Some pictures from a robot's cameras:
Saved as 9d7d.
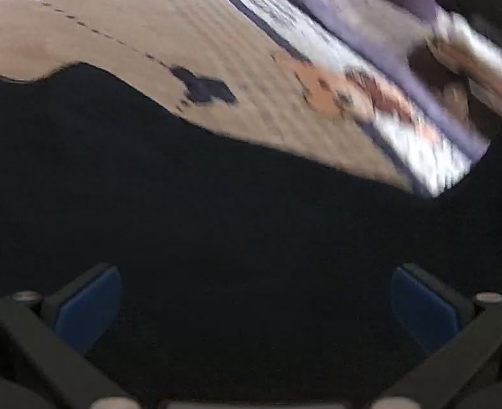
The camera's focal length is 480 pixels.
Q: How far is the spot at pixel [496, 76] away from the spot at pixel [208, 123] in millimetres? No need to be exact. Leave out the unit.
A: 421
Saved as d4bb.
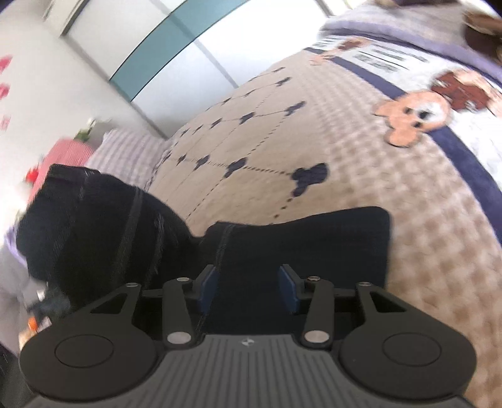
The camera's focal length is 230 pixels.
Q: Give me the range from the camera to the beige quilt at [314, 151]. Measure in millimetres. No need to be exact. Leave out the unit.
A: 347
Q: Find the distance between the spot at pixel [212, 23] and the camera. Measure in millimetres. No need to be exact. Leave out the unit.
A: 1212
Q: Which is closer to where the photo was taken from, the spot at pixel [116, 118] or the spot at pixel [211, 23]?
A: spot at pixel [211, 23]
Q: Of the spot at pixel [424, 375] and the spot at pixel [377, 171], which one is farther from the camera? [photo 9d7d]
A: spot at pixel [377, 171]
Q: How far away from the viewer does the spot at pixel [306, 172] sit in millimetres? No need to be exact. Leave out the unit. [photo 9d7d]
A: 334
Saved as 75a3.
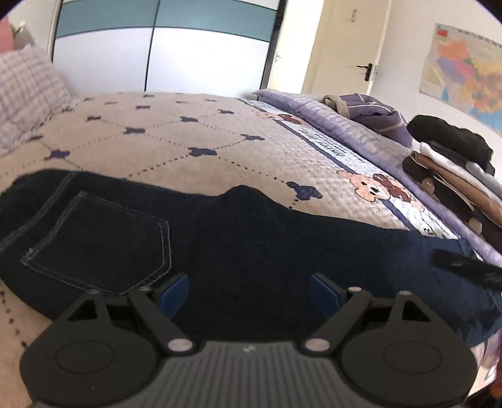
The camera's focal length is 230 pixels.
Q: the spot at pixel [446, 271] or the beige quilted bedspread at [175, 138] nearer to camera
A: spot at pixel [446, 271]
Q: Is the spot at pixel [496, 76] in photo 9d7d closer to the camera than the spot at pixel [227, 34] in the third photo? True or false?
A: true
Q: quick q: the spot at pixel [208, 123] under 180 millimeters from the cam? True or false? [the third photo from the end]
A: false
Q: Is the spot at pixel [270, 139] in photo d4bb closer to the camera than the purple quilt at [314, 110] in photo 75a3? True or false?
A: true
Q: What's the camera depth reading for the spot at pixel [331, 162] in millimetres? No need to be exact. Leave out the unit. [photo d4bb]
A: 304
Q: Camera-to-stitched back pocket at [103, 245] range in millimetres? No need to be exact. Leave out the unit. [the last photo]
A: 177
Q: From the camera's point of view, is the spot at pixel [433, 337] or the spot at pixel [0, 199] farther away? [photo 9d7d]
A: spot at pixel [0, 199]
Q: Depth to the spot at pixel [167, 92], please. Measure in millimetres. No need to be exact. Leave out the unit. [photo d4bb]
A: 1607
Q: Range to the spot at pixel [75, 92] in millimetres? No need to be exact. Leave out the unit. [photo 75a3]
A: 1127
